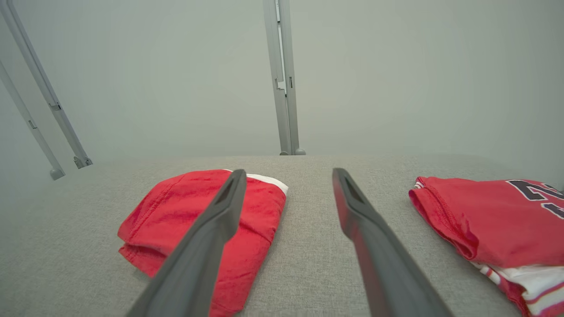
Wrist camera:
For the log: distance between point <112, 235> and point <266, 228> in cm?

23.9 cm

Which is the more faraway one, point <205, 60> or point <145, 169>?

Point <205, 60>

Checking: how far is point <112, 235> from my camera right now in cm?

31.2 cm

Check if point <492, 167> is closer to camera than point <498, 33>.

Yes

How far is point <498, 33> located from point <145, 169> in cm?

97.5 cm

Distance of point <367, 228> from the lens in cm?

7.4 cm

